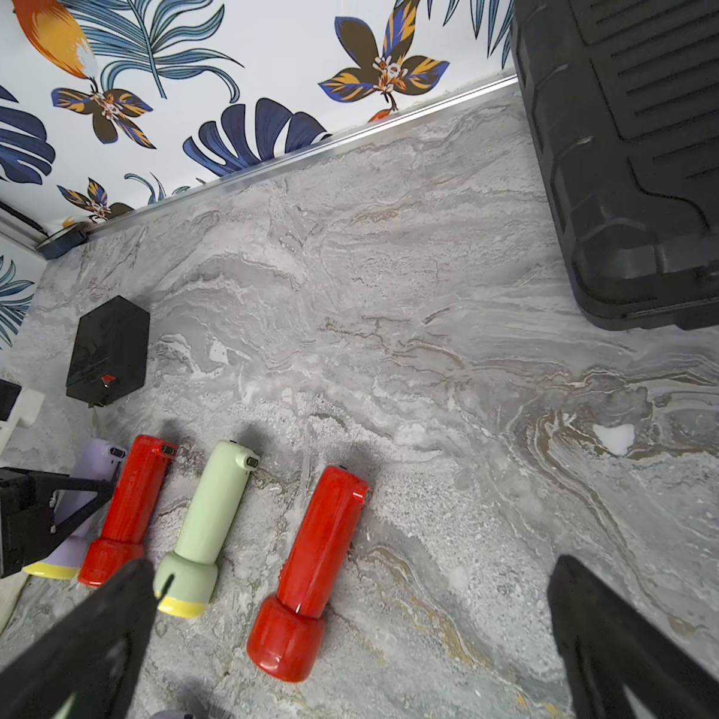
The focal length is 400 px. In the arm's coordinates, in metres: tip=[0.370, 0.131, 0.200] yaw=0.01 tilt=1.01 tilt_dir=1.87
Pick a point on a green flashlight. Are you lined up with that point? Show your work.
Green flashlight: pixel (190, 562)
Spot straight below the gripper: (485, 581)
Error right in the image ≈ -0.213 m
Error up in the image ≈ 0.010 m
Image right, in the arm's axes = (cos(yaw), sin(yaw)) = (cos(0.01), sin(0.01)) = (1.000, 0.010)
Image up, in the arm's axes = (-sin(yaw), cos(yaw)) = (-0.010, 1.000)
Move = error right × image right + error up × image up = -0.213 × (1.000, 0.010) + 0.010 × (-0.010, 1.000) = (-0.213, 0.008) m
Goal = tip + move = (0.370, 0.131) + (-0.213, 0.008) = (0.157, 0.139) m
Distance to move = √((-0.213)² + 0.008²) = 0.213 m
Lined up (within 0.02 m)? 0.213 ≥ 0.02, so no
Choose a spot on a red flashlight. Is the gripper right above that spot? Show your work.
Red flashlight: pixel (286, 635)
Spot straight below the gripper: (485, 581)
Error right in the image ≈ -0.117 m
Error up in the image ≈ -0.028 m
Image right, in the arm's axes = (cos(yaw), sin(yaw)) = (cos(0.01), sin(0.01)) = (1.000, 0.010)
Image up, in the arm's axes = (-sin(yaw), cos(yaw)) = (-0.010, 1.000)
Move = error right × image right + error up × image up = -0.117 × (1.000, 0.010) + (-0.028) × (-0.010, 1.000) = (-0.117, -0.029) m
Goal = tip + move = (0.370, 0.131) + (-0.117, -0.029) = (0.253, 0.102) m
Distance to move = √((-0.117)² + (-0.029)²) = 0.121 m
Lined up (within 0.02 m)? 0.121 ≥ 0.02, so no
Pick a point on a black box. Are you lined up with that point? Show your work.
Black box: pixel (111, 346)
Spot straight below the gripper: (485, 581)
Error right in the image ≈ -0.362 m
Error up in the image ≈ 0.210 m
Image right, in the arm's axes = (cos(yaw), sin(yaw)) = (cos(0.01), sin(0.01)) = (1.000, 0.010)
Image up, in the arm's axes = (-sin(yaw), cos(yaw)) = (-0.010, 1.000)
Move = error right × image right + error up × image up = -0.362 × (1.000, 0.010) + 0.210 × (-0.010, 1.000) = (-0.364, 0.206) m
Goal = tip + move = (0.370, 0.131) + (-0.364, 0.206) = (0.006, 0.337) m
Distance to move = √((-0.364)² + 0.206²) = 0.418 m
Lined up (within 0.02 m)? 0.418 ≥ 0.02, so no
